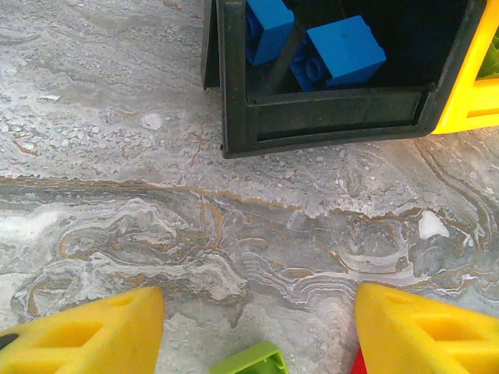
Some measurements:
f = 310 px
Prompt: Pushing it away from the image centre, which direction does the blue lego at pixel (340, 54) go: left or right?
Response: right

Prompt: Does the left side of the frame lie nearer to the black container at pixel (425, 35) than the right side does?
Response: no

